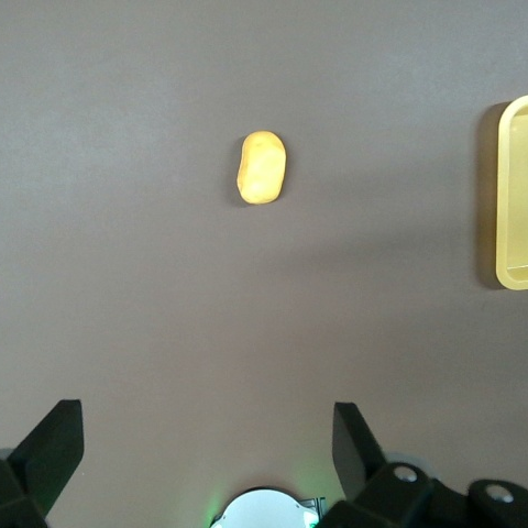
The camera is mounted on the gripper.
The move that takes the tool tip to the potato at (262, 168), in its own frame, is 4.3 cm right, 15.4 cm up and 38.6 cm forward.
